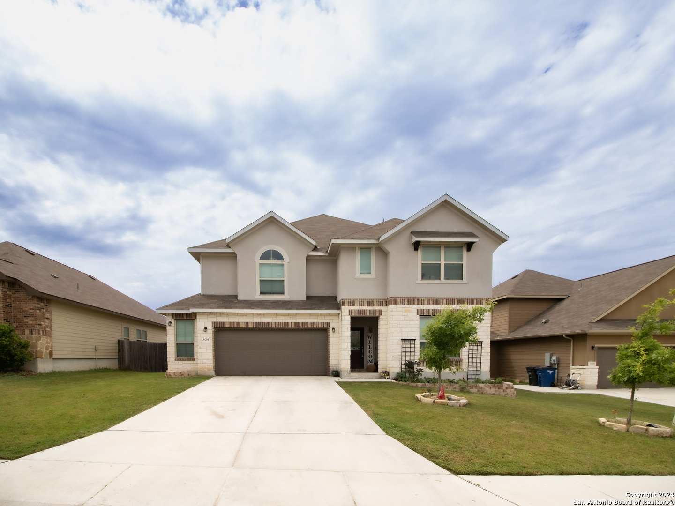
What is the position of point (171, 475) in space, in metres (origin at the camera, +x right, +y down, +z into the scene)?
(-2.41, 3.23, 5.67)

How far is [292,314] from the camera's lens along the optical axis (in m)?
16.7

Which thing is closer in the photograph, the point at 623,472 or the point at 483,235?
the point at 623,472

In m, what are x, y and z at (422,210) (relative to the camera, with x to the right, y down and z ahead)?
(3.56, -1.78, 16.41)

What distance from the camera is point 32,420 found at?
8234 millimetres

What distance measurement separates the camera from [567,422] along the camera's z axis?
954 centimetres

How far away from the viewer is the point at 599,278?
21.8 meters

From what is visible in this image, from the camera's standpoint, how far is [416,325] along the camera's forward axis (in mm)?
16188

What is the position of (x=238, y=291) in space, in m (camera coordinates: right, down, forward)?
(-4.44, 1.72, 17.56)

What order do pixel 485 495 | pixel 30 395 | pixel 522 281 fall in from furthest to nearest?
1. pixel 522 281
2. pixel 30 395
3. pixel 485 495

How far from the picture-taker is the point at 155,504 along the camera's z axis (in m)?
4.80

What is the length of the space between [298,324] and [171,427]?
28.8 feet

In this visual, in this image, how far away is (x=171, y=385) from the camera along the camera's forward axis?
13.3 meters

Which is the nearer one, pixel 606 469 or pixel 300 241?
pixel 606 469

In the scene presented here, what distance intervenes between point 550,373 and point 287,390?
1308 centimetres

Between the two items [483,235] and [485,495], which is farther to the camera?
[483,235]

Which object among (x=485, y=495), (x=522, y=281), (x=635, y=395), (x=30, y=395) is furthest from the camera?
(x=522, y=281)

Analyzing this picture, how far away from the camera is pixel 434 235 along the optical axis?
16125mm

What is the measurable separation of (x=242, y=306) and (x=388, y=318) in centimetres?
623

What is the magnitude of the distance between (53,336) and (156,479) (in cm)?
1491

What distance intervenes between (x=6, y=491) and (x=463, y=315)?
10.4 meters

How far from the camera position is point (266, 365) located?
660 inches

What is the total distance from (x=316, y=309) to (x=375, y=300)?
101 inches
